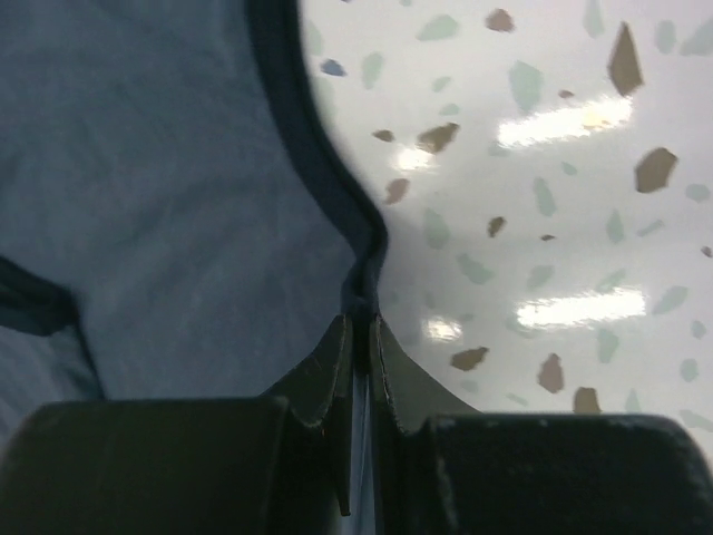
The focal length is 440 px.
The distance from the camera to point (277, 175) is 21.3 cm.
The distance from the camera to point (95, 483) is 3.0 cm.
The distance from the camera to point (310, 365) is 9.9 cm.
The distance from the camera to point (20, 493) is 3.0 cm.
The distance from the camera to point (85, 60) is 22.0 cm.
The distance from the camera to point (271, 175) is 21.3 cm.
